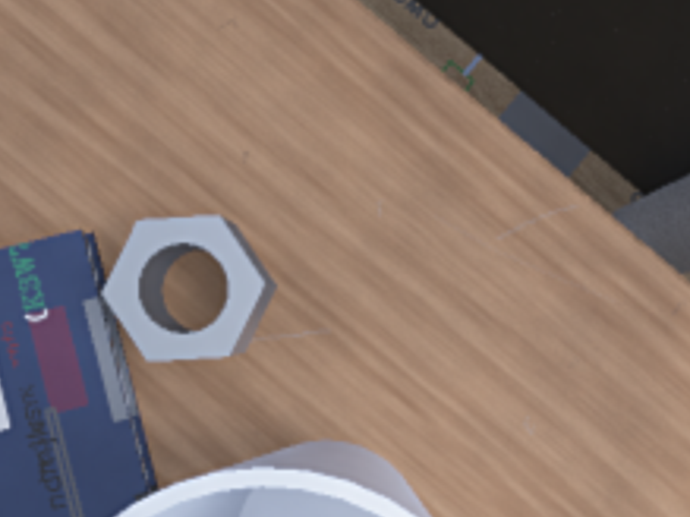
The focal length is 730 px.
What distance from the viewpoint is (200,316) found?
22.2 centimetres

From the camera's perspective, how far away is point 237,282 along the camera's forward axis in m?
0.20

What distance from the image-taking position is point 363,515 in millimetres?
209

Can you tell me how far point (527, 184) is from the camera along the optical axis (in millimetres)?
217

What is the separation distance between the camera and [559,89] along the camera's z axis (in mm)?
791

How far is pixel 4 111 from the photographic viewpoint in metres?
0.23

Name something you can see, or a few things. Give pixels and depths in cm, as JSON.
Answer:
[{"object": "nut", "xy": [152, 269], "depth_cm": 21.1}]

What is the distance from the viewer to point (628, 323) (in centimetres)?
21.1

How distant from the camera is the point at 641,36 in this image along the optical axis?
0.59 meters
